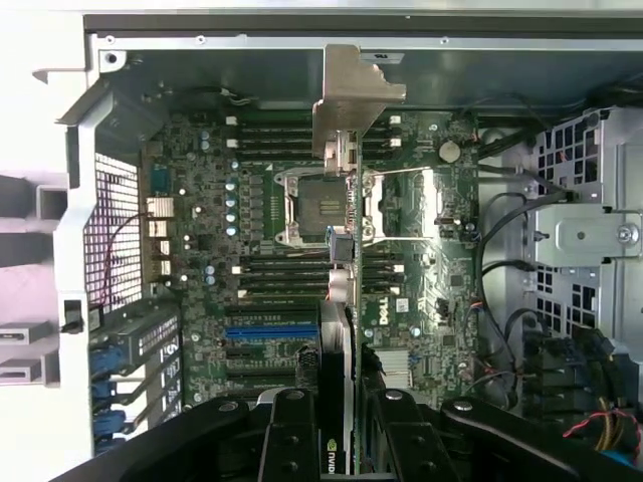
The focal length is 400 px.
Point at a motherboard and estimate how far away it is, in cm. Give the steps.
Location: (244, 203)
Edge pixels: (151, 255), (472, 257)
Span in pixels = sqrt((472 - 151)^2 + (257 - 255)^2) = 321 px
Physical span ≈ 29.9 cm
Distance from the camera = focal length * physical span / span in pixels = 400 * 29.9 / 321 = 37.3 cm
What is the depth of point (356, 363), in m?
0.13
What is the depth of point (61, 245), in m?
0.22
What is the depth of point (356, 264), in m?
0.14
